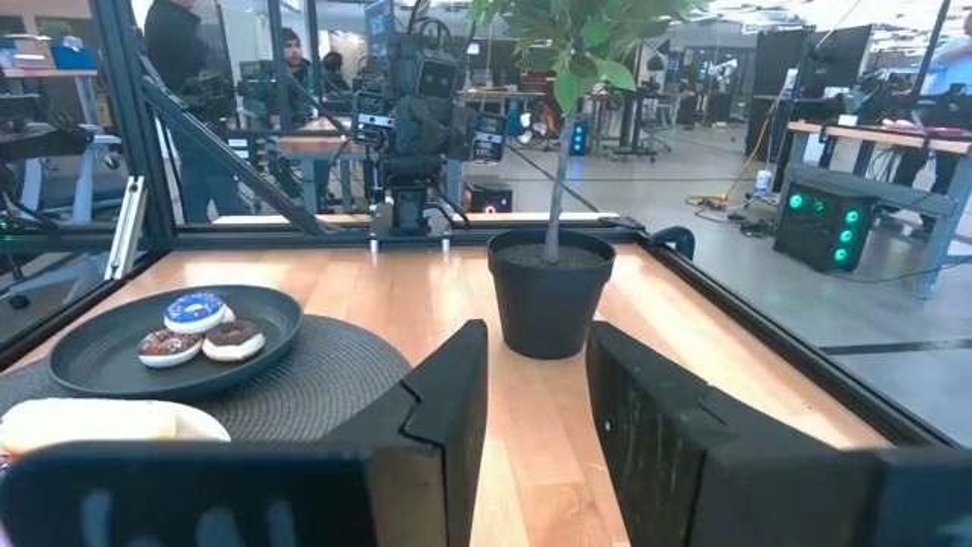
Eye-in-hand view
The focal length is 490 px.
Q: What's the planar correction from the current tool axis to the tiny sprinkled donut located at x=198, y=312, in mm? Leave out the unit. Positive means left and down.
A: (+276, +137)
